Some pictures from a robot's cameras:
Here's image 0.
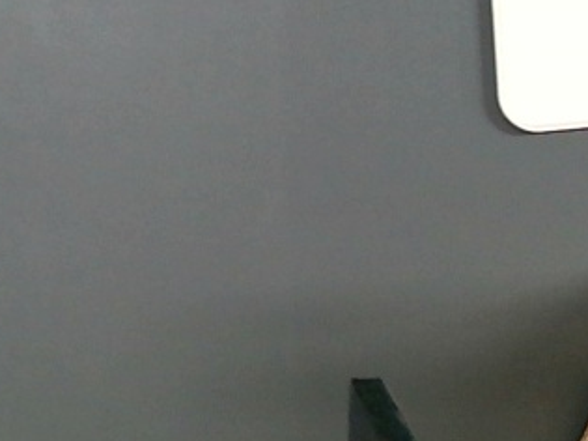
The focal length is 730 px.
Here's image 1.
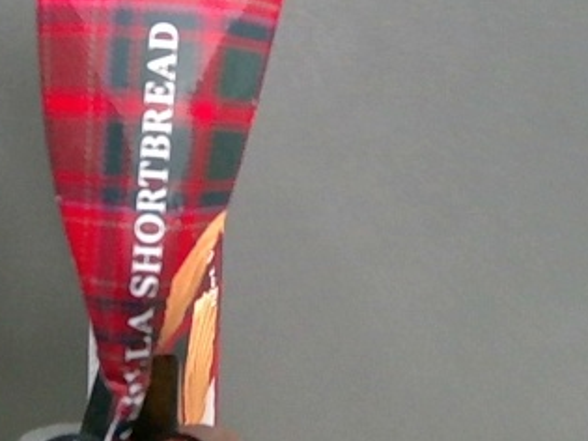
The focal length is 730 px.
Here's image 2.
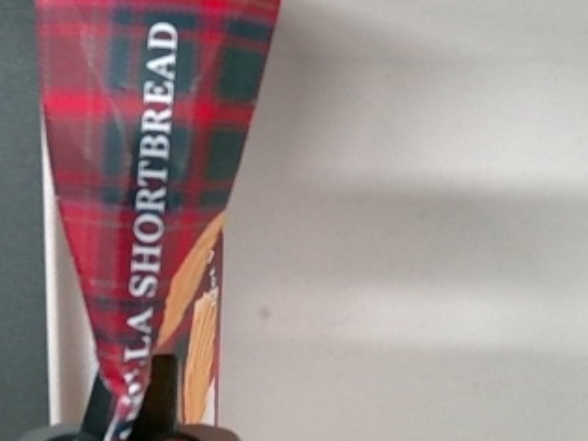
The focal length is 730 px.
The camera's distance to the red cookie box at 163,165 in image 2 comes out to 112 millimeters.
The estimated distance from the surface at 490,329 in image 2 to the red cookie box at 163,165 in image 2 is 174 millimeters.
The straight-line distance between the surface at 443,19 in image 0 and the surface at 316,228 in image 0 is 217 millimeters.
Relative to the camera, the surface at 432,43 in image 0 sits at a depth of 655 millimeters.
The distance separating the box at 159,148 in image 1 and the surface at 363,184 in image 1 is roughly 216 millimeters.
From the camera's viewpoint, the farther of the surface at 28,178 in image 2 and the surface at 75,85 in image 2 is the surface at 28,178 in image 2.
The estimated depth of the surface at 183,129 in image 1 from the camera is 111 millimeters.
